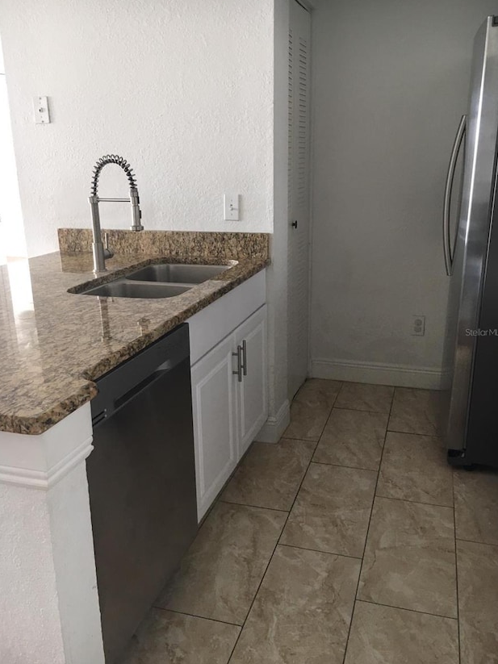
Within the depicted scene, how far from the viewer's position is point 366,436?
303 centimetres

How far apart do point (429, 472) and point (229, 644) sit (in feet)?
4.24

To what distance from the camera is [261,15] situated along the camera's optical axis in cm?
244

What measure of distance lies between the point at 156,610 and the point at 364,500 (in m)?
0.97

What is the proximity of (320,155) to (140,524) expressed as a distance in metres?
2.51

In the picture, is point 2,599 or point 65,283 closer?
point 2,599

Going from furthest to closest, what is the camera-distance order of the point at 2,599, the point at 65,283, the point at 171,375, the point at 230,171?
the point at 230,171 → the point at 65,283 → the point at 171,375 → the point at 2,599

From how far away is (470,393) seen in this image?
8.53 ft

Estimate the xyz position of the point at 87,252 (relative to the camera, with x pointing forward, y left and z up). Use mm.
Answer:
(2944, 792, 388)

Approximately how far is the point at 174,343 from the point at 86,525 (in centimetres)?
61

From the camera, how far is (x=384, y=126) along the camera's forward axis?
10.9ft

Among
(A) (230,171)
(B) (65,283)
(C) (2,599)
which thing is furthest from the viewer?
(A) (230,171)

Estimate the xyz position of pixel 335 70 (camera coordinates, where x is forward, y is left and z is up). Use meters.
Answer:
(3.32, -0.48, 1.45)

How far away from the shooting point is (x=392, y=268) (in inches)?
138

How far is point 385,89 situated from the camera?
3267 mm

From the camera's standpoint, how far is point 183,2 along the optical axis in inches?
98.9

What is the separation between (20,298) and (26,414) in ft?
3.36

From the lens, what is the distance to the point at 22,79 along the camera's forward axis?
2771mm

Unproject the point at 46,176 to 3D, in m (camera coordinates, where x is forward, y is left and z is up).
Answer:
(2.88, 0.97, 0.75)

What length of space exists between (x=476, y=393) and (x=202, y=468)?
127cm

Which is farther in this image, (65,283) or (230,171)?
(230,171)

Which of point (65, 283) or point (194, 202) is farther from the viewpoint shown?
point (194, 202)

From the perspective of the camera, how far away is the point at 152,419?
1.61 meters
